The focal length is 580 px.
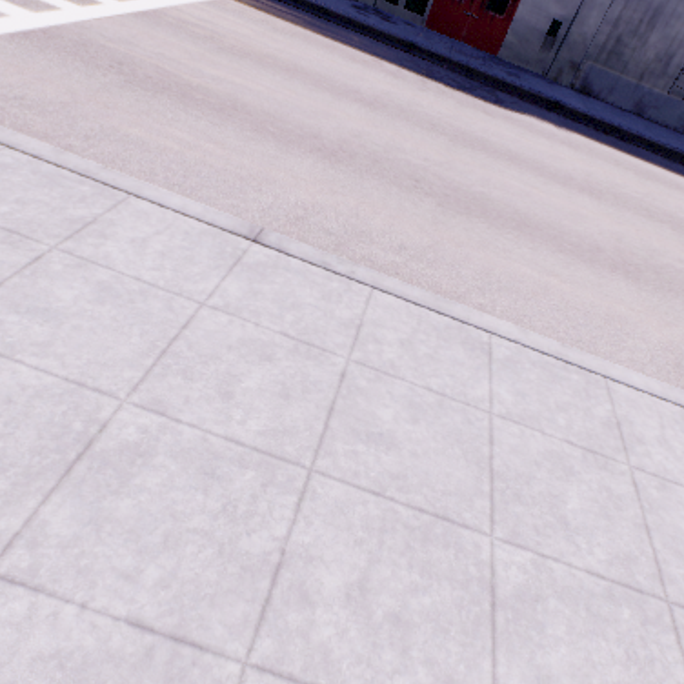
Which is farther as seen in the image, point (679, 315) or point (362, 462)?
point (679, 315)

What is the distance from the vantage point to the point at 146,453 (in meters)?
3.44

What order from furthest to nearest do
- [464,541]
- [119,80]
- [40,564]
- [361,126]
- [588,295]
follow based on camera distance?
[361,126]
[119,80]
[588,295]
[464,541]
[40,564]

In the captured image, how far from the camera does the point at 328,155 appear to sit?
29.7 ft

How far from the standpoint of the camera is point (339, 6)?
19.6 m

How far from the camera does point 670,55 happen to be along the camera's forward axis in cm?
2119

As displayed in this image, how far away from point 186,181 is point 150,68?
395cm

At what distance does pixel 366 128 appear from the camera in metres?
10.8

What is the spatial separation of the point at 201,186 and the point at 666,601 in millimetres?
6081

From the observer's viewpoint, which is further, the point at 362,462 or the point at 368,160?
the point at 368,160

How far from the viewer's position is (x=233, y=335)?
4535mm

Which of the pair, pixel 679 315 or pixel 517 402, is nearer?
pixel 517 402

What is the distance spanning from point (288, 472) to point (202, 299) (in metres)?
1.80

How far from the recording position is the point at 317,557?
3.23 m

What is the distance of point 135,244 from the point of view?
510 centimetres

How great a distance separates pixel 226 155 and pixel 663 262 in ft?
24.9

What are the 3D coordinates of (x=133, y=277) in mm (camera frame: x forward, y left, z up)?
(4728, 1659, 511)

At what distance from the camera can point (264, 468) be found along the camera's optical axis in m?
3.62

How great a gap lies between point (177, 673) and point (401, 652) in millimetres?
1104

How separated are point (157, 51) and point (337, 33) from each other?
27.5 ft

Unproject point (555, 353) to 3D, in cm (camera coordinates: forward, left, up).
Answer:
(579, -216, -13)

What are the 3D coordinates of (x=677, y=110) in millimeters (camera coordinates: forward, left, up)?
(22067, -12887, 8860)

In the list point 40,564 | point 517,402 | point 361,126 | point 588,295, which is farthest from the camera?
point 361,126
